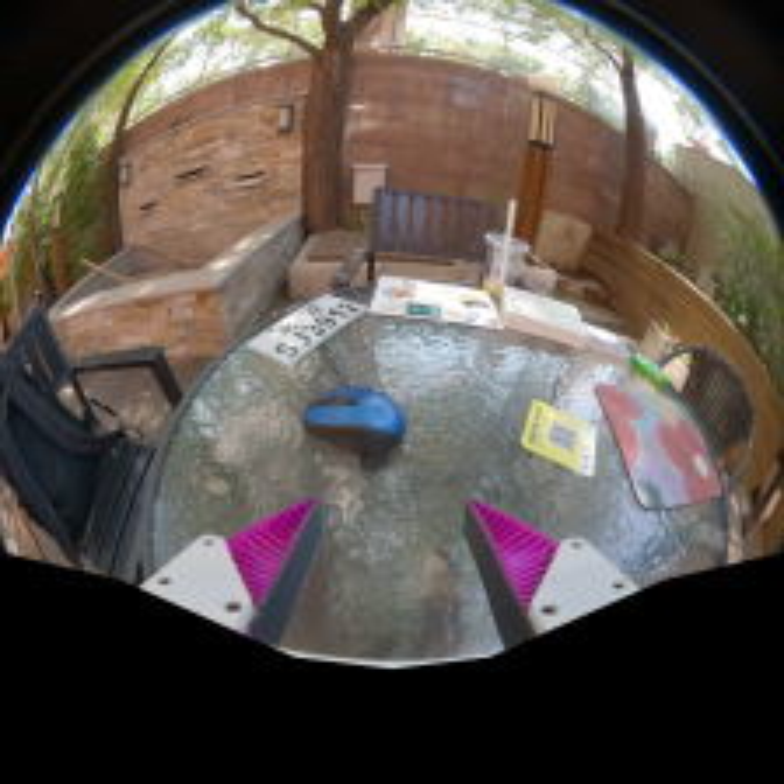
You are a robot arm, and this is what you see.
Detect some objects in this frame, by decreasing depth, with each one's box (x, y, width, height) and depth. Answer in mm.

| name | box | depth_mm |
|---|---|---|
| white box | [354, 164, 34, 42] | 2457 |
| brown wooden bench | [332, 189, 165, 101] | 1016 |
| sticker sheet | [371, 276, 133, 53] | 491 |
| clear plastic cup | [483, 231, 45, 67] | 479 |
| white box | [500, 287, 92, 63] | 440 |
| yellow card | [522, 399, 73, 77] | 297 |
| blue computer mouse | [304, 388, 102, 78] | 249 |

